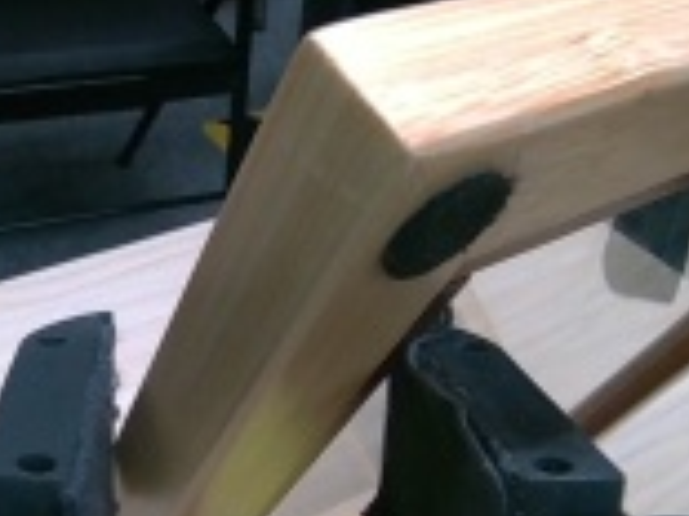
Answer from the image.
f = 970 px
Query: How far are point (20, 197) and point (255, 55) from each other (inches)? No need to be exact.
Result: 28 in
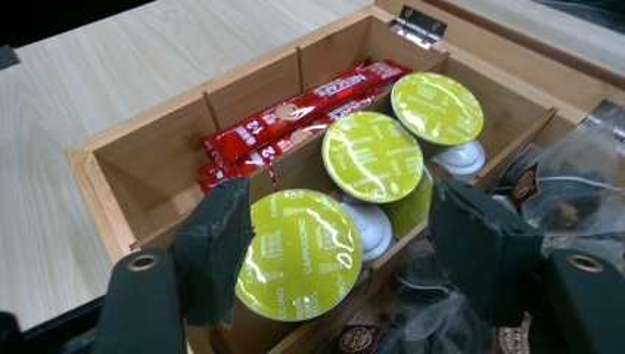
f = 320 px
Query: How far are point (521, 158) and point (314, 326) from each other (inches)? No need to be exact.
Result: 6 in
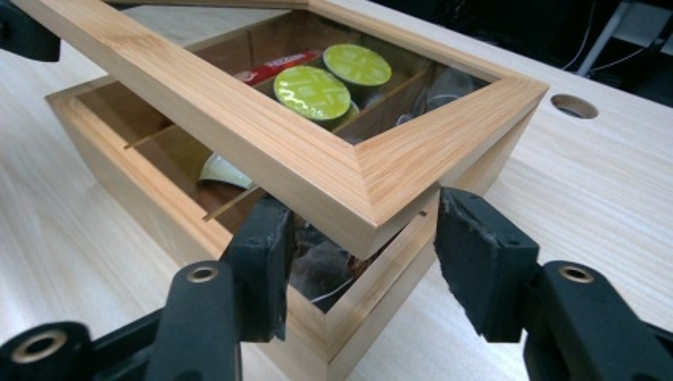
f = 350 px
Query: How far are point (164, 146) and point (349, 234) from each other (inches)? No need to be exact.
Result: 6 in
